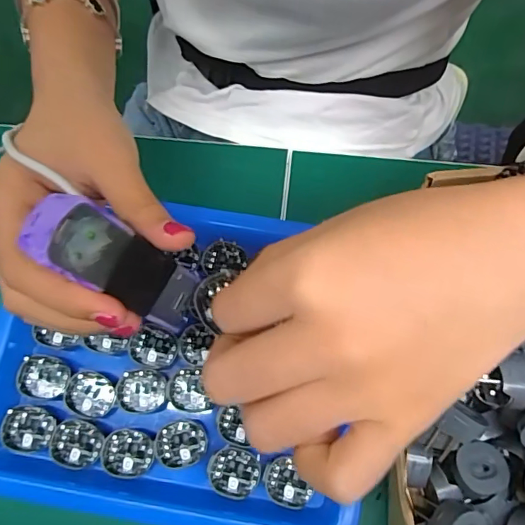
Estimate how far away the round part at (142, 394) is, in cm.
27.3
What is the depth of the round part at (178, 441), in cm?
26.6
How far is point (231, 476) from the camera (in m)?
0.257
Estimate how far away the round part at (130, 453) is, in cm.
26.3
